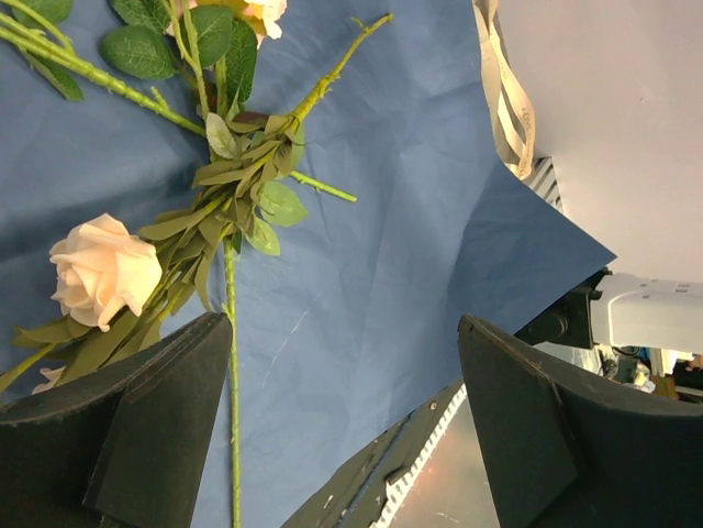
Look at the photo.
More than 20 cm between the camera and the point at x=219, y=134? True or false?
True
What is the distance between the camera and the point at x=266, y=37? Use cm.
Approx. 31.2 cm
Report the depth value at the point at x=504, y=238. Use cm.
Approx. 46.4 cm
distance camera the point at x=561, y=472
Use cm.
Approx. 7.7 cm
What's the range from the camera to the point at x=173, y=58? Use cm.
Approx. 26.0 cm
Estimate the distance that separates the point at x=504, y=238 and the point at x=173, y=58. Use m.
Approx. 0.354 m
